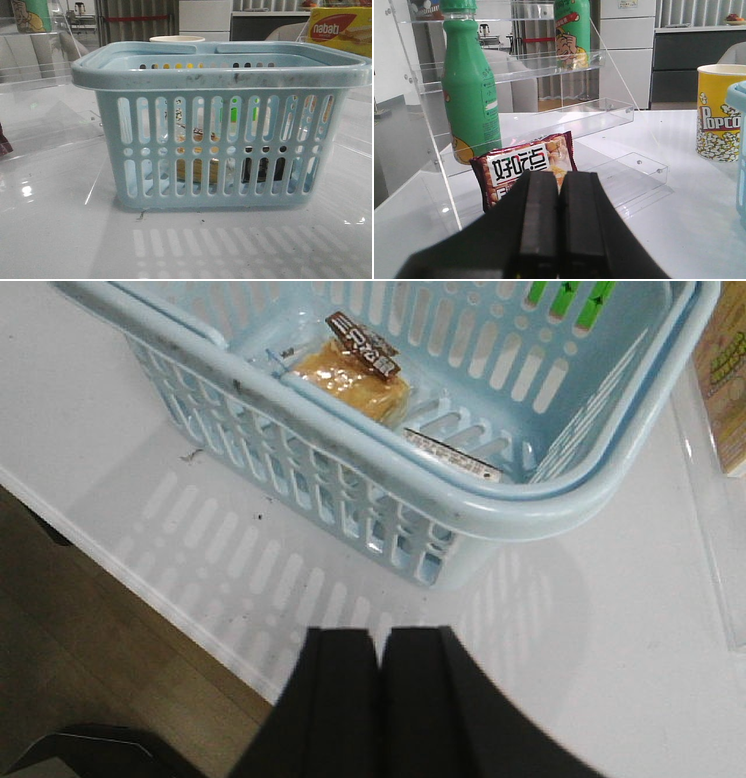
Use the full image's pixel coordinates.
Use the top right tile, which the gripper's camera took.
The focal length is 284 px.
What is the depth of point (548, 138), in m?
0.387
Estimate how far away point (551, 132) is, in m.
0.426
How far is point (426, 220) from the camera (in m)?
0.434
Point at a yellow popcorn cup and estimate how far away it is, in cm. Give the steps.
Pixel: (717, 116)
Edge pixels: (719, 160), (721, 64)
Span in the image = sqrt((721 - 719)^2 + (160 - 64)^2) = 96 px
Physical span: about 19.7 cm
Distance = focal length * physical span / span in the image = 284 * 19.7 / 96 = 58.3 cm
